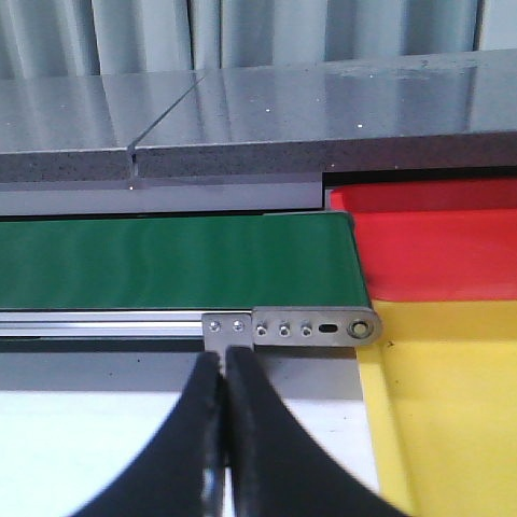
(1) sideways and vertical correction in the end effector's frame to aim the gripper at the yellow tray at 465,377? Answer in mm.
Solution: You'd move 163 millimeters to the right and 141 millimeters down.
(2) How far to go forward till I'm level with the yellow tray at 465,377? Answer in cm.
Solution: Estimated 21.3 centimeters.
